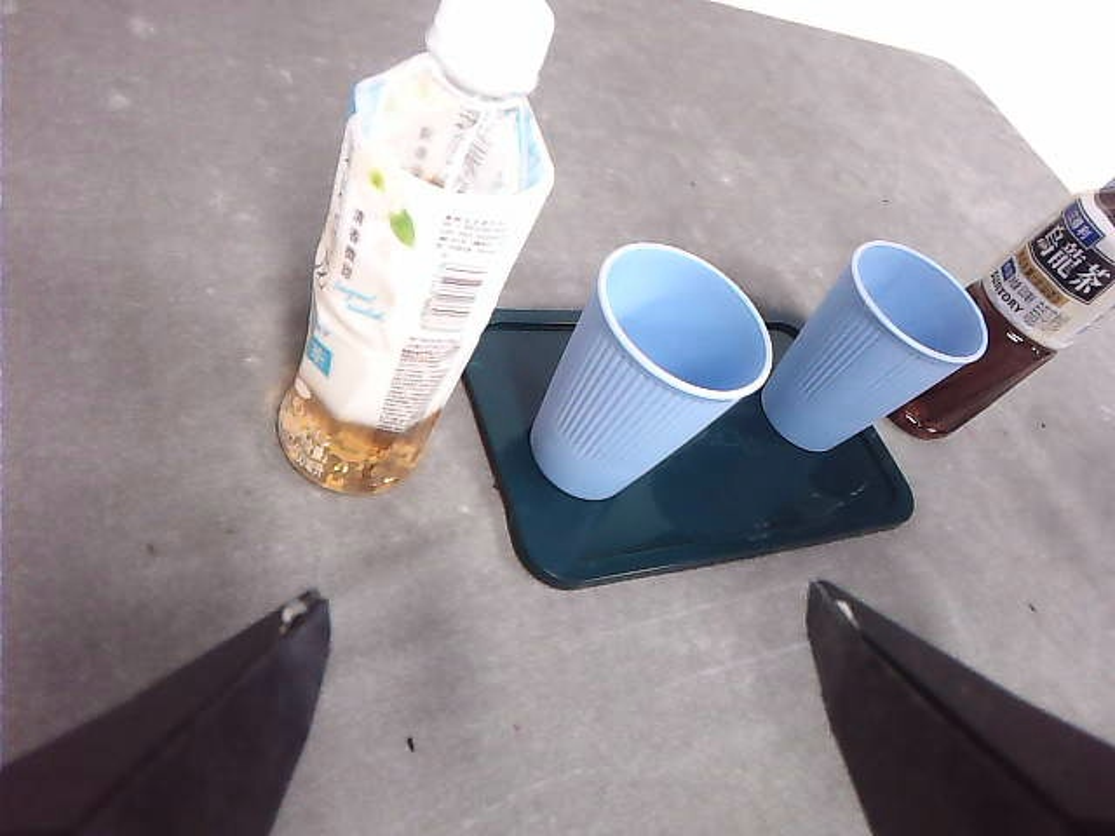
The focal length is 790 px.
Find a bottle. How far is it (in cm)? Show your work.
Pixel: (443, 183)
Edges: (327, 219), (512, 262)
Span in pixels = √((512 − 327)² + (262 − 219)²) = 190 px
Real span ≈ 6.1 cm
Distance from the camera = focal length × real span / span in pixels = 790 × 6.1 / 190 = 25.4 cm
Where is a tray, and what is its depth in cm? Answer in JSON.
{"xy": [737, 495], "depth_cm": 45.2}
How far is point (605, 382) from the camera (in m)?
0.333
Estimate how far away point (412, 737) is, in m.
0.311
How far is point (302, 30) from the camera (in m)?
0.537
